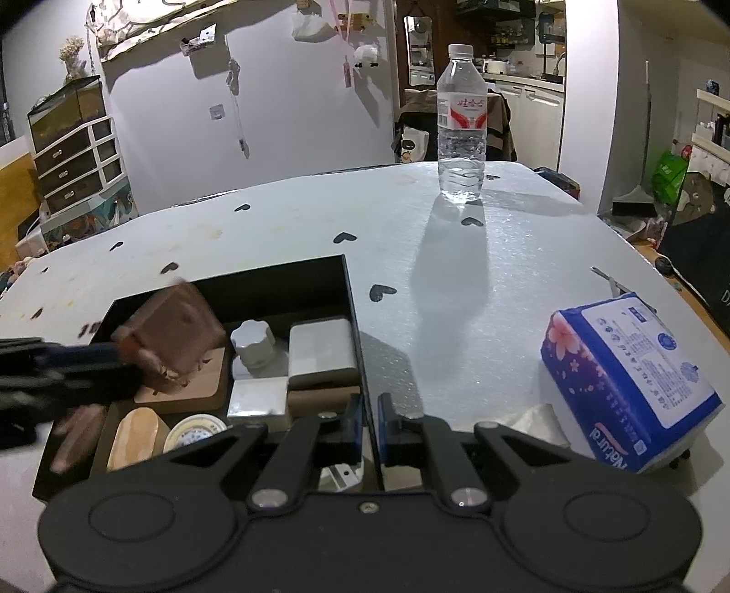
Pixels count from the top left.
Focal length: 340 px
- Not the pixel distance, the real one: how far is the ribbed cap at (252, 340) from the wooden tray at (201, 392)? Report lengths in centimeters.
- 5.1 cm
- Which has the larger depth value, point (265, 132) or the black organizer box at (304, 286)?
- point (265, 132)
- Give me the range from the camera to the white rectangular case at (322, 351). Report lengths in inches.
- 8.3 in
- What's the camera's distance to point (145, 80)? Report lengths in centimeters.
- 81.9 cm
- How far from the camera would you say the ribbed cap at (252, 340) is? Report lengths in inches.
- 8.4 in
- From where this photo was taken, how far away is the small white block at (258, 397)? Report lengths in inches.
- 7.7 in
